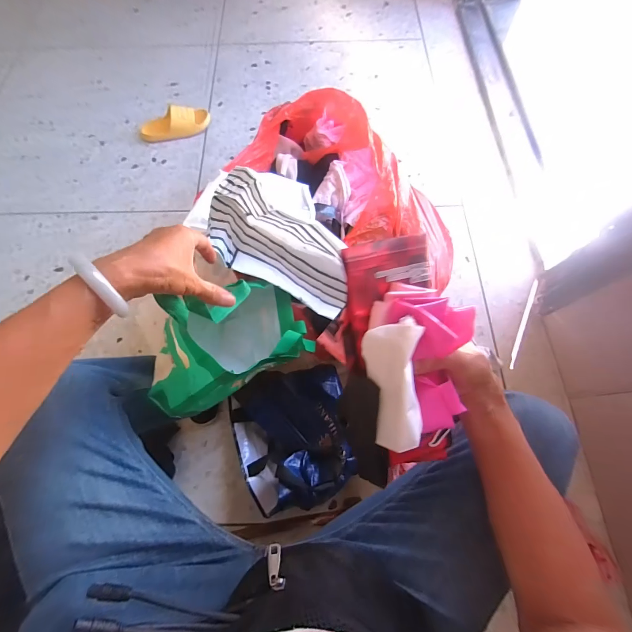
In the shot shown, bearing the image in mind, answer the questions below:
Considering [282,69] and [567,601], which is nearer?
[567,601]

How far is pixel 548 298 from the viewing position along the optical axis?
0.867m

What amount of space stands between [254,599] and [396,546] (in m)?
0.173

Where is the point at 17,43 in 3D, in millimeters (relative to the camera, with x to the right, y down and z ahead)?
(-1321, -1206, 1336)

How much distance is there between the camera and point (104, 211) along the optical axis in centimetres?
101.7

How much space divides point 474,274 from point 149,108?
1.367 m

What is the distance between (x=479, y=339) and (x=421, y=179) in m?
0.595

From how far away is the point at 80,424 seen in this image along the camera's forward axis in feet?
1.216

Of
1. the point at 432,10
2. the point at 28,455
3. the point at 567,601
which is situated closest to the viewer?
the point at 567,601

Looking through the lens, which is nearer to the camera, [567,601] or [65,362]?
[65,362]

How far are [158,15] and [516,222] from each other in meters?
1.872

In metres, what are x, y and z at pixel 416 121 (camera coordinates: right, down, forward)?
(0.382, -0.738, 1.147)

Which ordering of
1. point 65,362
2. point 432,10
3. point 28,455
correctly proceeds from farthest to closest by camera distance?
point 432,10, point 28,455, point 65,362

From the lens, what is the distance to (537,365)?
87.6cm

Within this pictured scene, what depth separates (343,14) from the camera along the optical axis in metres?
1.417

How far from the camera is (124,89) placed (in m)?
1.226

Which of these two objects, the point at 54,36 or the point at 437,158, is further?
the point at 54,36

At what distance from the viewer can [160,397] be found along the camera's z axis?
47.2 centimetres

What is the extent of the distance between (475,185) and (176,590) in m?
1.223

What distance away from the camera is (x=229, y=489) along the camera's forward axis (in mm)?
728

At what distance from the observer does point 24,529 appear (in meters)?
0.332

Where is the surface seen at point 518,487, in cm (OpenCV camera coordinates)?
(20.2, 17.1, 30.2)

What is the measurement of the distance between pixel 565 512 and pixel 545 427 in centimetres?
8.7
